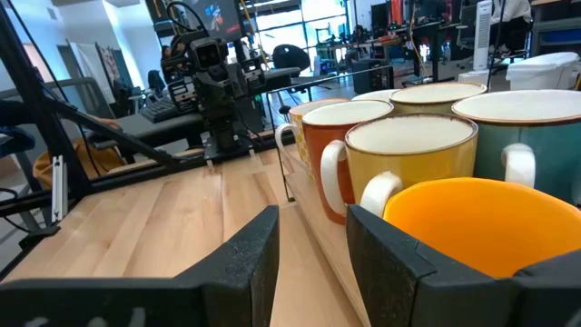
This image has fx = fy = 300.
Operator: What distance lies between the orange-yellow mug located at [491, 222] and the tips of the gripper? Measure in mm.
Robot: 139
Operator: What's the approach distance from the fingertips to the yellow mug located at [409, 155]? Measure in mm.
Robot: 88
Operator: The yellow mug located at [409, 155]: left or right of the hand?
Robot: right
